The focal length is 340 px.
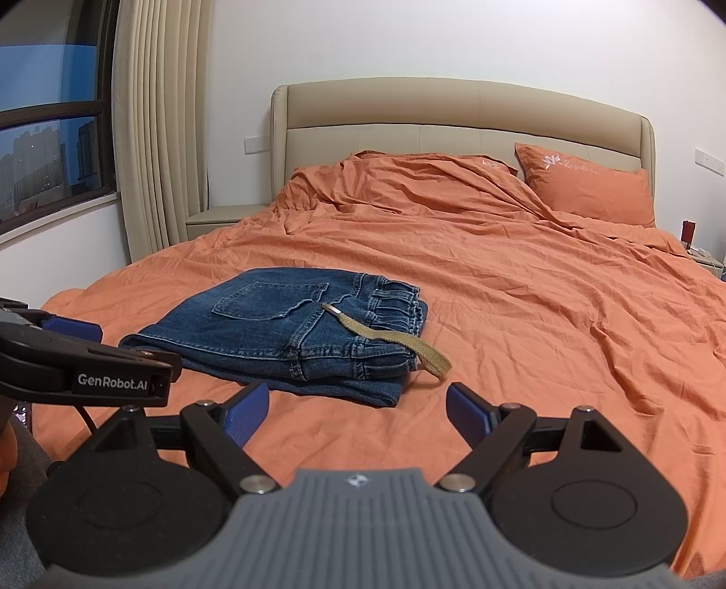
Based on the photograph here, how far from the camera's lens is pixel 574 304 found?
0.473 m

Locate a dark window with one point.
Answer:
(50,136)

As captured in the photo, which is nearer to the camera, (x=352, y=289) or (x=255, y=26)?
(x=352, y=289)

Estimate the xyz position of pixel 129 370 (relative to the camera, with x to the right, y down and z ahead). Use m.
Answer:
(-0.099, 0.029, 0.121)

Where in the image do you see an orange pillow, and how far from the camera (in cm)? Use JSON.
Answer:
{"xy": [590, 190], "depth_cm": 107.0}

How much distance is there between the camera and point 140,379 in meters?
0.127

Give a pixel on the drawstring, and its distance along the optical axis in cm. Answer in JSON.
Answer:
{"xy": [392, 336], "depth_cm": 33.9}

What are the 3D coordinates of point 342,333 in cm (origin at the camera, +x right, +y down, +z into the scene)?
(-1.6, 3.0, 35.5)

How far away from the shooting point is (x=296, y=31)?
1315 millimetres

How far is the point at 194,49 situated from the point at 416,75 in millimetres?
1169

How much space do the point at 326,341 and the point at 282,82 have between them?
1.664 meters

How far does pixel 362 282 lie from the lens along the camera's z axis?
46.6 cm

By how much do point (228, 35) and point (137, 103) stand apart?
774 mm

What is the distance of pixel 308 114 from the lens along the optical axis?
1432 millimetres

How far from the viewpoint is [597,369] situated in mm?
340

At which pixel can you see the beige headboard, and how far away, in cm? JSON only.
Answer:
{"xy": [454, 118], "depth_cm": 131.2}

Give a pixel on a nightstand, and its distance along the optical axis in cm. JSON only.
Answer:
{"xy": [223, 215], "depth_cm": 158.1}

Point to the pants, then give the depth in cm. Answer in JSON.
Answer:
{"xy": [291, 326], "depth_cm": 35.2}

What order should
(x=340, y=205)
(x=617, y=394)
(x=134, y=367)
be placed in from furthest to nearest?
(x=340, y=205) > (x=617, y=394) > (x=134, y=367)

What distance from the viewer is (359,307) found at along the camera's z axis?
1.330 ft

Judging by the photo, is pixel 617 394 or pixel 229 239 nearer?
pixel 617 394

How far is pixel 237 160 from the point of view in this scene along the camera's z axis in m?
1.691

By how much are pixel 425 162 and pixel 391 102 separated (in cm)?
45.4
